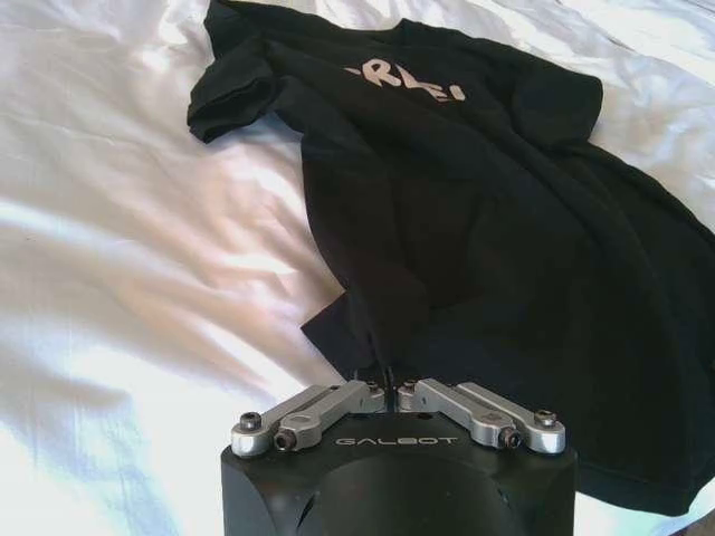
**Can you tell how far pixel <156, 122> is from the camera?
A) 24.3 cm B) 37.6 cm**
B

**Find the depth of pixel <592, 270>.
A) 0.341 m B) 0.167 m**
A

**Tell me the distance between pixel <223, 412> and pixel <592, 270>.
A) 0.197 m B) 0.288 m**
B

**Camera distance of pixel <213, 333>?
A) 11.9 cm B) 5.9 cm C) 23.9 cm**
C

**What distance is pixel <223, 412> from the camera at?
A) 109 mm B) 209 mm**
B

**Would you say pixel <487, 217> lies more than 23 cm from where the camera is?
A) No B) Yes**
B

